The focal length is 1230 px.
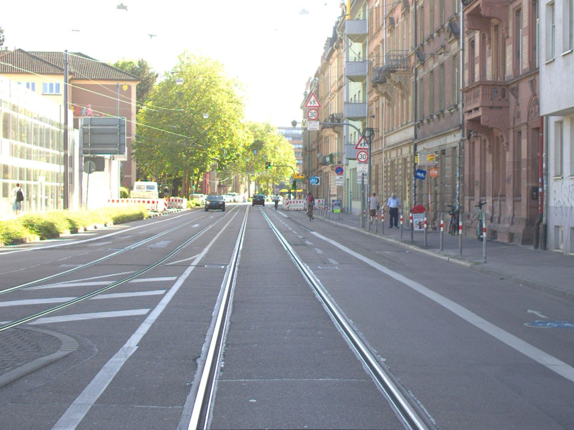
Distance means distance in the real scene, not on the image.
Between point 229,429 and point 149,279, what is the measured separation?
1250cm

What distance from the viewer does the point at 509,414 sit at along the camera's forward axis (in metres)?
8.43

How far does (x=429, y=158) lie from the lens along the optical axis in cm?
5484

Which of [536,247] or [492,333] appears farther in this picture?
[536,247]

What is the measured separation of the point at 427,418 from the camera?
26.9ft

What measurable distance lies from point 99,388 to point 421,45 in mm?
52752

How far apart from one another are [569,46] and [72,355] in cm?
2016

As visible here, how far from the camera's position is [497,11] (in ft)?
122

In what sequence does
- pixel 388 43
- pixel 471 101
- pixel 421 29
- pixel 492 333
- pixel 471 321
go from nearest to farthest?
pixel 492 333
pixel 471 321
pixel 471 101
pixel 421 29
pixel 388 43

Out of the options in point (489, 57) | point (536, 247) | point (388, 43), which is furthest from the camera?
point (388, 43)

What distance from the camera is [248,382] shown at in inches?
381

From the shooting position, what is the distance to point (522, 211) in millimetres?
36969

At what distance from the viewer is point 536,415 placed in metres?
8.45

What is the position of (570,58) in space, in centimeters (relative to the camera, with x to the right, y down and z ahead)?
(661, -361, 2860)

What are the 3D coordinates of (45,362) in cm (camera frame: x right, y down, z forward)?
(-204, 124, 1040)

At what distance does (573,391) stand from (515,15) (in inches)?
1140

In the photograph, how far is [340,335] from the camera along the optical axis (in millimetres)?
13137

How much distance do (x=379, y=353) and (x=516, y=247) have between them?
2182 centimetres

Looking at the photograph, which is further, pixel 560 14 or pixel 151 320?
pixel 560 14

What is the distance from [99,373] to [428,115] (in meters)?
48.8

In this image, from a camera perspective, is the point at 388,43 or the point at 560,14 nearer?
the point at 560,14

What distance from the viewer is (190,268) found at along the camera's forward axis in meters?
23.5

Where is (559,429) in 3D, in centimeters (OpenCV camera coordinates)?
(179, 140, 806)
